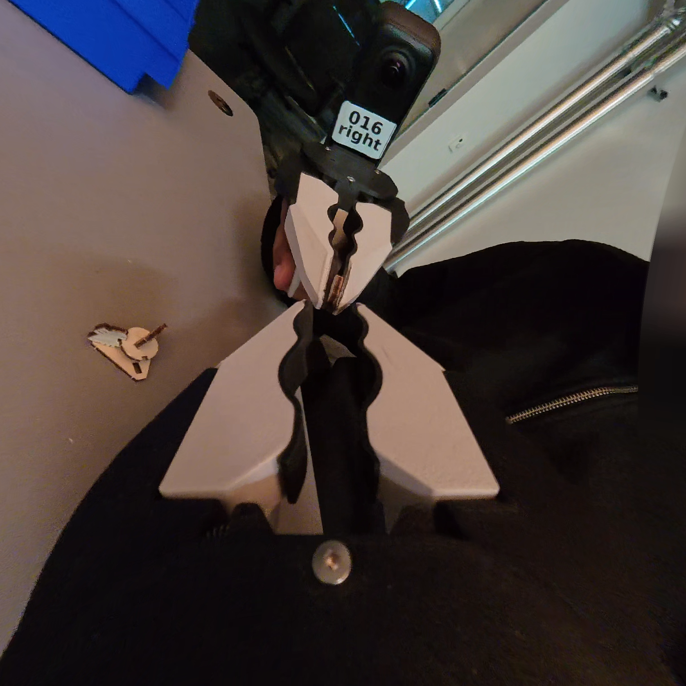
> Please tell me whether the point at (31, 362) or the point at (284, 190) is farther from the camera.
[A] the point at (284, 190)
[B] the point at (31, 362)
A
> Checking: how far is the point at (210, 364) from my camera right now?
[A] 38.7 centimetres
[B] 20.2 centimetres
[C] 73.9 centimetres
B
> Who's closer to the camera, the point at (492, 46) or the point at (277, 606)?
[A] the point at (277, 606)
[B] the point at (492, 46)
A
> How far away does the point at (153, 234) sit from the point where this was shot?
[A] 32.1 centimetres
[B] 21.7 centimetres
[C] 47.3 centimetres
B
